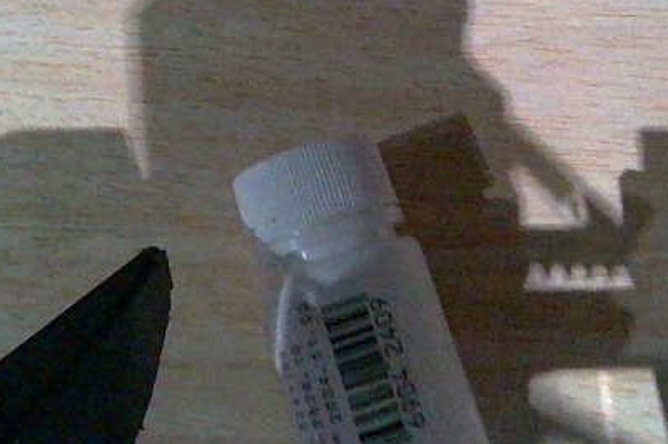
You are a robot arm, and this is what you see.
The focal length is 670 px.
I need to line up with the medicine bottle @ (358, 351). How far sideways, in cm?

Maybe 1.1 centimetres left.

